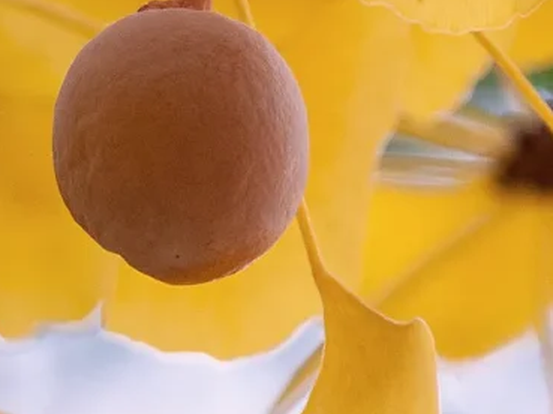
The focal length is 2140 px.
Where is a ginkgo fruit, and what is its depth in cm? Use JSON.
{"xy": [182, 144], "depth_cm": 18.7}
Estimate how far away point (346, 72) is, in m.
0.260
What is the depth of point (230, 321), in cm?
27.1
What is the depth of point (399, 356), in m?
0.213
